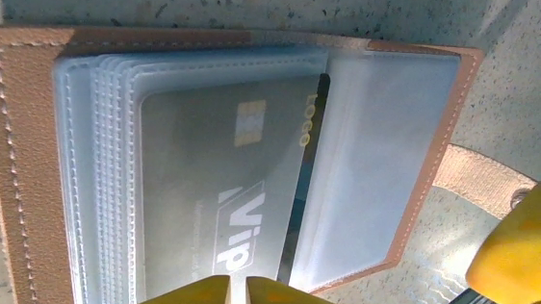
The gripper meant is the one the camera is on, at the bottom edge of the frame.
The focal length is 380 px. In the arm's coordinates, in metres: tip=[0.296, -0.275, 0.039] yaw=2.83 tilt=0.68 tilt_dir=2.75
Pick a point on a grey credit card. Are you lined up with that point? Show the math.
Grey credit card: at (204, 178)
Spot straight below the gripper: (207, 264)
Gap right in the picture ≈ 0.001 m
Gap up in the picture ≈ 0.028 m
Picture right, in the arm's axes = (cos(yaw), sin(yaw)) = (cos(2.83), sin(2.83)) = (-0.952, 0.307)
Picture up, in the arm's axes = (-sin(yaw), cos(yaw)) = (-0.307, -0.952)
Move = gap right × picture right + gap up × picture up = 0.001 × (-0.952, 0.307) + 0.028 × (-0.307, -0.952) = (-0.010, -0.026) m
New position = tip + move = (0.296, -0.275) + (-0.010, -0.026) = (0.286, -0.301) m
Length of the move = √((-0.010)² + (-0.026)²) = 0.028 m
Lined up (within 0.02 m)? 0.028 ≥ 0.02, so no
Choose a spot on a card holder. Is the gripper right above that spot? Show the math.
Card holder: at (16, 178)
Spot straight below the gripper: (207, 264)
Gap right in the picture ≈ -0.036 m
Gap up in the picture ≈ 0.037 m
Picture right, in the arm's axes = (cos(yaw), sin(yaw)) = (cos(2.83), sin(2.83)) = (-0.952, 0.307)
Picture up, in the arm's axes = (-sin(yaw), cos(yaw)) = (-0.307, -0.952)
Move = gap right × picture right + gap up × picture up = -0.036 × (-0.952, 0.307) + 0.037 × (-0.307, -0.952) = (0.023, -0.046) m
New position = tip + move = (0.296, -0.275) + (0.023, -0.046) = (0.319, -0.321) m
Length of the move = √(0.023² + (-0.046)²) = 0.051 m
Lined up (within 0.02 m)? 0.051 ≥ 0.02, so no
